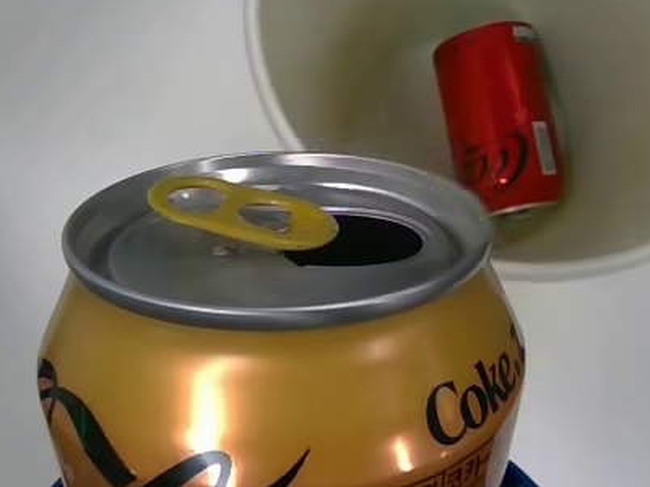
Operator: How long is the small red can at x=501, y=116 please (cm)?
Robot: approximately 11.6 cm
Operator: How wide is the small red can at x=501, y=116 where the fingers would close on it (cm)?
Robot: approximately 6.3 cm
